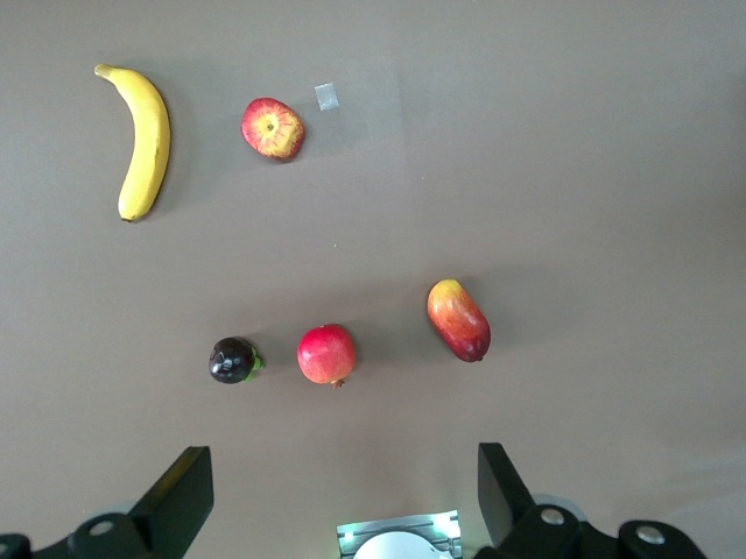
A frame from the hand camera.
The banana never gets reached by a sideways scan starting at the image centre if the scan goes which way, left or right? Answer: Right.
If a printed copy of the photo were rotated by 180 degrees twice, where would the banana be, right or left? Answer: Left.
